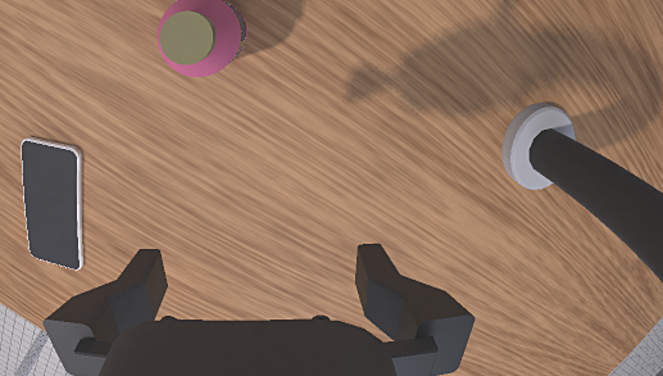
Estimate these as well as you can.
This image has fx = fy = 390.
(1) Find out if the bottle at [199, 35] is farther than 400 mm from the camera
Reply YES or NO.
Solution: NO
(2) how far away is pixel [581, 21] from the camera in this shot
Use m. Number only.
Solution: 0.326
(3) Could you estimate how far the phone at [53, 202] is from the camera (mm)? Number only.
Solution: 315
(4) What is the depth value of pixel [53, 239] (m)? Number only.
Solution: 0.331
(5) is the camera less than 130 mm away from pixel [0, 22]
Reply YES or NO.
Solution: NO
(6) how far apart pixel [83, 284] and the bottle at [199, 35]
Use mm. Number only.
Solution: 339
